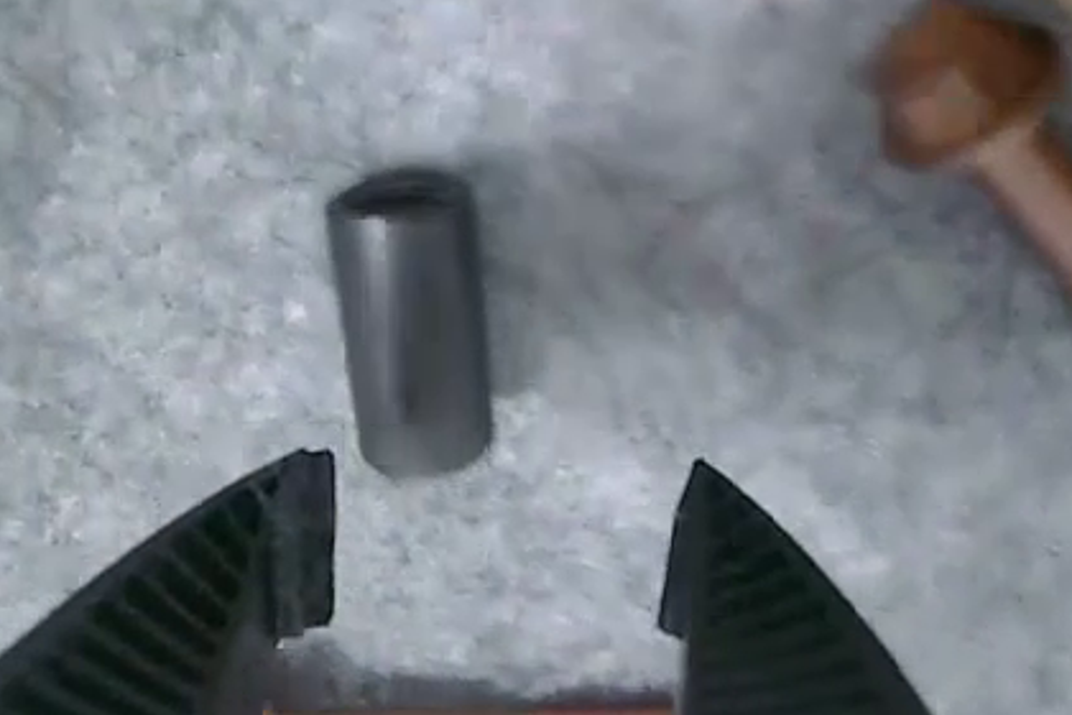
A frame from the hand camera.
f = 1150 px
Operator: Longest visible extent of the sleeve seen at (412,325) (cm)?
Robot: approximately 3.8 centimetres
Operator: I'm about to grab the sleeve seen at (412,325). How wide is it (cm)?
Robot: approximately 1.7 centimetres
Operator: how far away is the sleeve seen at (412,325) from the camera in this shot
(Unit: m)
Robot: approximately 0.134 metres
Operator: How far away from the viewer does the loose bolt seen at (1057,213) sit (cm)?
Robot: approximately 13.4 centimetres
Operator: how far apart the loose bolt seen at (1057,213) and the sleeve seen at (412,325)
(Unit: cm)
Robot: approximately 7.6 centimetres
